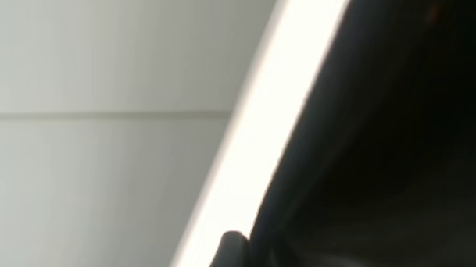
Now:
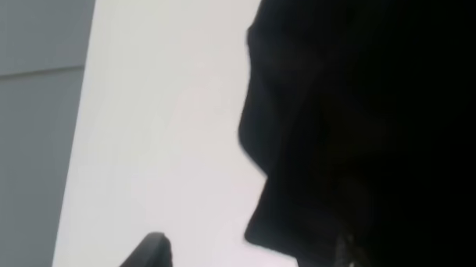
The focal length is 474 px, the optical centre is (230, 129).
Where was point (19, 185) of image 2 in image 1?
[162, 190]
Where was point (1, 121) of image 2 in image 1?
[164, 141]
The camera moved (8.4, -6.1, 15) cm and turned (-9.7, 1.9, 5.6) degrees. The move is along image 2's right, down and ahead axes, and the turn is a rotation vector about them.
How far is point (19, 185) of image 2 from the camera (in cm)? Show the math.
In image 1: (162, 190)
Lens distortion: small
Without the rotation = (162, 190) rotated by (9.7, -1.9, -5.6) degrees = (149, 117)
Parallax in x = 149 − 19 = 130 px
Pixels from centre = 149 − 230 = -81 px
Depth = (focal length × move right − pixels from centre × move ahead) ÷ parallax = (474 × 8.4 − (-81) × 15) ÷ 130 = (3981.6 − (-1215)) ÷ 130 = 5196.6 ÷ 130 = 40.0 cm
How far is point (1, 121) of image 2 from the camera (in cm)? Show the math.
In image 1: (164, 141)
Lens distortion: small
Without the rotation = (164, 141) rotated by (9.7, -1.9, -5.6) degrees = (145, 68)
Parallax in x = 145 − 1 = 144 px
Pixels from centre = 145 − 230 = -85 px
Depth = (focal length × move right − pixels from centre × move ahead) ÷ parallax = (474 × 8.4 − (-85) × 15) ÷ 144 = (3981.6 − (-1275)) ÷ 144 = 5256.6 ÷ 144 = 36.5 cm
